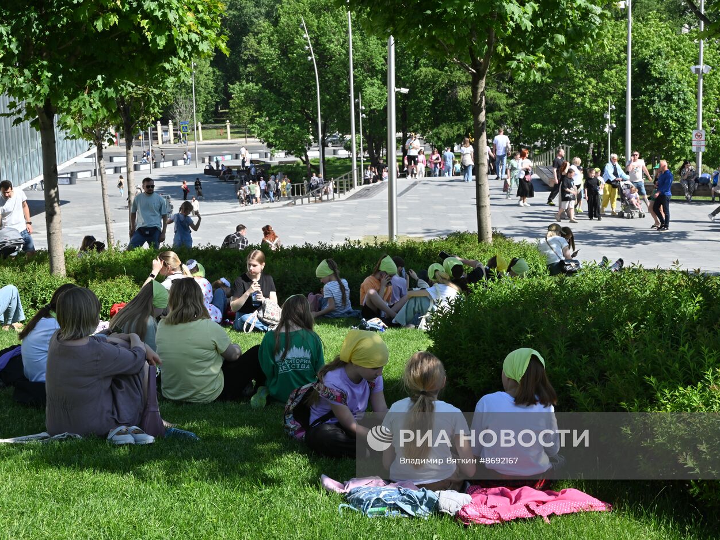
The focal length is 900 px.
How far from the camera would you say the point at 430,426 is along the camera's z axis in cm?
535

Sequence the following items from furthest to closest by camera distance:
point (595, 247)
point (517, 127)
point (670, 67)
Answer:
point (517, 127), point (670, 67), point (595, 247)

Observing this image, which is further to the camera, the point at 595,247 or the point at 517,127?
the point at 517,127

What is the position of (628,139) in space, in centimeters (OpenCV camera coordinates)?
(1090, -529, 3661)

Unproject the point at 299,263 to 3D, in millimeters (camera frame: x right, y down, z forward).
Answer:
(-894, -98, 13332)

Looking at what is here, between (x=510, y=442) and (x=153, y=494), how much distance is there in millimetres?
2151

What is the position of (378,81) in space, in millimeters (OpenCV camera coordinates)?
(1203, -11948, 57162)

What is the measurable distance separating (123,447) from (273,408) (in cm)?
160

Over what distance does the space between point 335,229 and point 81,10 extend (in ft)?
46.5

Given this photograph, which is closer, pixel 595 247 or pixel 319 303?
pixel 319 303

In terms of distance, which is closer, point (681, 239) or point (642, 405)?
point (642, 405)

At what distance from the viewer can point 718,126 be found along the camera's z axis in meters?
41.9

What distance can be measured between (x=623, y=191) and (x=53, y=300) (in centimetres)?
2060

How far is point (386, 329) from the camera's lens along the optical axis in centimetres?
1132

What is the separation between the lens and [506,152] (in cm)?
3427

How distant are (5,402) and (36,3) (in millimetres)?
6062

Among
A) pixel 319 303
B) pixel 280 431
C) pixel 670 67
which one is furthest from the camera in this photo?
pixel 670 67

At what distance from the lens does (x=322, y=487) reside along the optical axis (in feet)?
18.0

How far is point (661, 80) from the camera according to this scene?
39524 mm

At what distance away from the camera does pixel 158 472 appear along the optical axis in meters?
5.65

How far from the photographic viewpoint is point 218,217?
1156 inches

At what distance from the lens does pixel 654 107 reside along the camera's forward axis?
39.2 meters

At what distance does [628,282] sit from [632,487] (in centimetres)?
283
